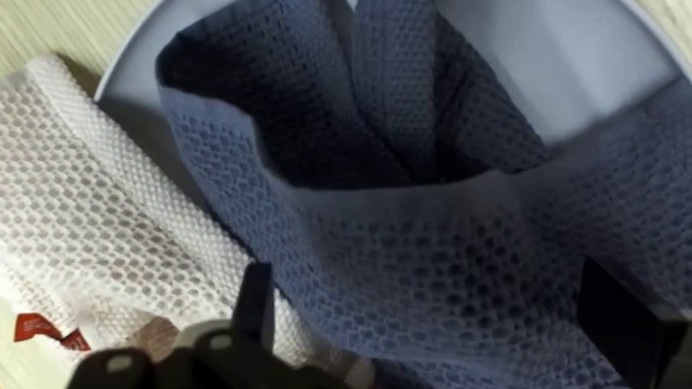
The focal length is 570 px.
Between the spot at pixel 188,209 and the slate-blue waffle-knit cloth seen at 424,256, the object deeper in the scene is the spot at pixel 188,209.
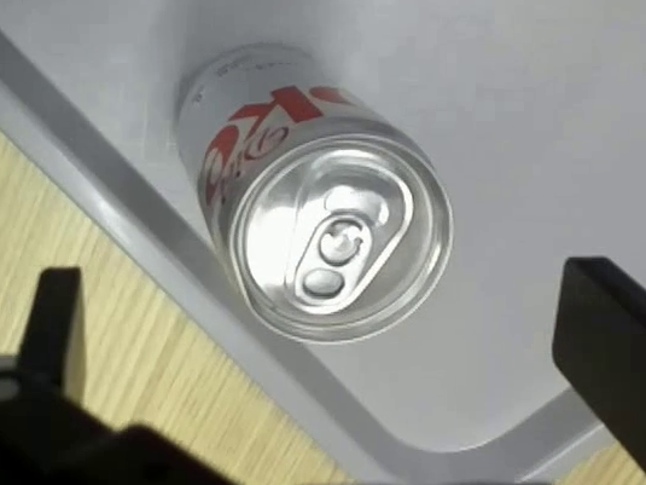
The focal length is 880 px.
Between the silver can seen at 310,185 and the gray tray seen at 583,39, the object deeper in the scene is the gray tray.
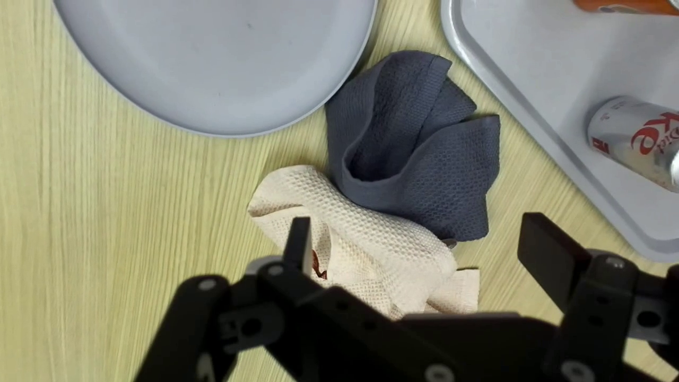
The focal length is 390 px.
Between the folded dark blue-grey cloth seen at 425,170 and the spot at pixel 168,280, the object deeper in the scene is the spot at pixel 168,280.
